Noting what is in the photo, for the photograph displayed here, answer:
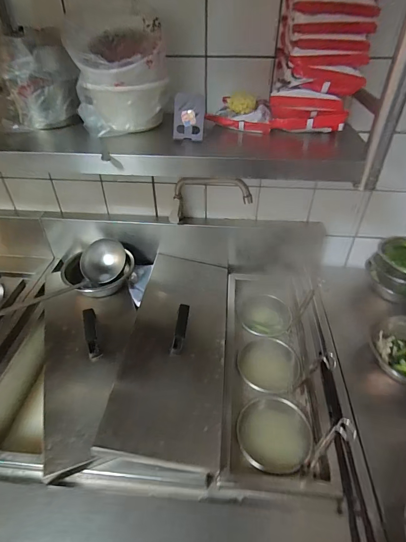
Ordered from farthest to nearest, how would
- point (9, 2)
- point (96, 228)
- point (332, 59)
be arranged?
point (96, 228), point (9, 2), point (332, 59)

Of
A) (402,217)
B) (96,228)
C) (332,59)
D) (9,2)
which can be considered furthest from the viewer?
(96,228)

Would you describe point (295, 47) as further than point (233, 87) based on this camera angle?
No

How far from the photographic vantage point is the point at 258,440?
0.673 m

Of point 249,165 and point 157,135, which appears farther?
point 249,165

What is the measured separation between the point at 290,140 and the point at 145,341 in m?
0.540

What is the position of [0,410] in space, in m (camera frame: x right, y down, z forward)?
(-0.460, 0.316, 0.735)

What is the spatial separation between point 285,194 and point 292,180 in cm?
4.5

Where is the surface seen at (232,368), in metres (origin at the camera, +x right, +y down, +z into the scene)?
(0.070, 0.233, 0.776)

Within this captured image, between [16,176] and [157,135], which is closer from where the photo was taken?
[157,135]

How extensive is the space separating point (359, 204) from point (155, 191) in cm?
58.1

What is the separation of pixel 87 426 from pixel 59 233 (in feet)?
2.504

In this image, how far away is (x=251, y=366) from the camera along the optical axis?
799mm

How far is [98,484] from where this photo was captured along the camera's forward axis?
584mm

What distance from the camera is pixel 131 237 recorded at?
1055 millimetres

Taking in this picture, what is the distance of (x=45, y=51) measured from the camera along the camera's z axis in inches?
24.25

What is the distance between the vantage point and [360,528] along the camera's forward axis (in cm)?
51.9

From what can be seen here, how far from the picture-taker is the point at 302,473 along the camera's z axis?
616 mm

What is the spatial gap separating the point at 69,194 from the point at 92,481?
745mm

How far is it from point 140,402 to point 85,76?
2.052 ft

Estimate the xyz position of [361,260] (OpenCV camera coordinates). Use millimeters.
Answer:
(488, -33, 993)

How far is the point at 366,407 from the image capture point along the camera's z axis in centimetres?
76.3

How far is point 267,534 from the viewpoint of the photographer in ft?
1.739
